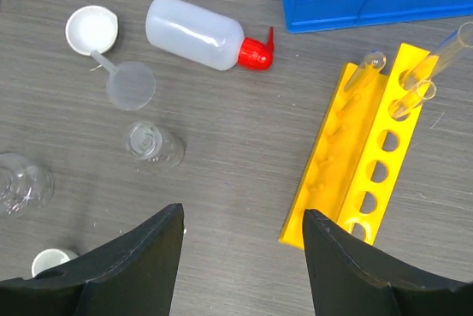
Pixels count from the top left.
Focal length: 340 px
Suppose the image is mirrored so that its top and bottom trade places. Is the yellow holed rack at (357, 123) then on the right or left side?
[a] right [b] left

[a] right

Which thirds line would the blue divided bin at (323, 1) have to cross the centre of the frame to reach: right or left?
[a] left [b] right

[a] left

